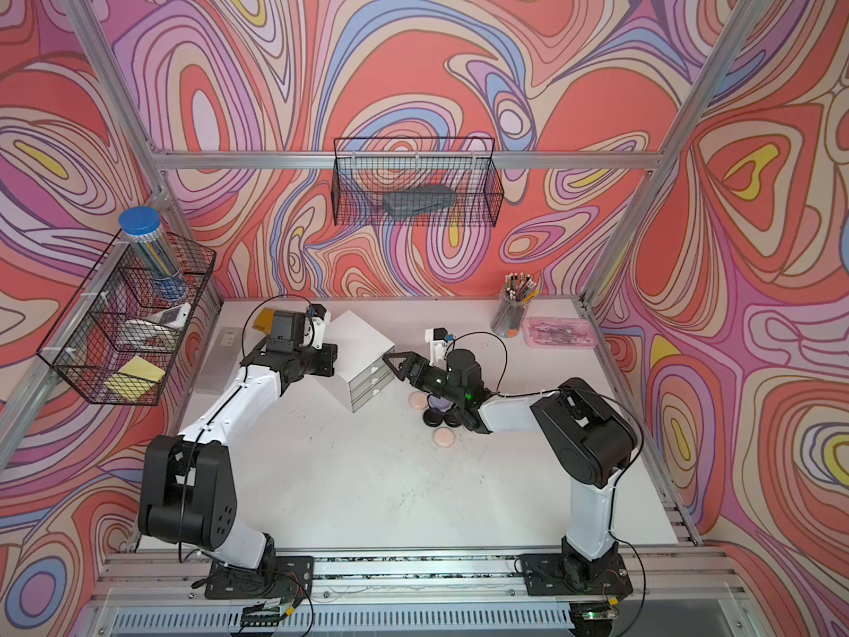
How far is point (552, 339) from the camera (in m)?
1.124
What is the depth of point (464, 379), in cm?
75.6
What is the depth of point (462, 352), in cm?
78.2
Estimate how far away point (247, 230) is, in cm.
107.3
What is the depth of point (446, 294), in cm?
125.8
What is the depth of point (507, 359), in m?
0.850
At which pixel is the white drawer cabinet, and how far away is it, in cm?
(359, 371), 88.6 cm
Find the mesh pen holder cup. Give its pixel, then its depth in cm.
(510, 315), 108.7 cm
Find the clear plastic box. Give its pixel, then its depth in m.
(227, 345), 1.083 m
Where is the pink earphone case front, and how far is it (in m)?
(441, 434), 0.928 m
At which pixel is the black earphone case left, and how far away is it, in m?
(432, 417), 0.952 m
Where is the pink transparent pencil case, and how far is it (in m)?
(542, 331), 1.133 m
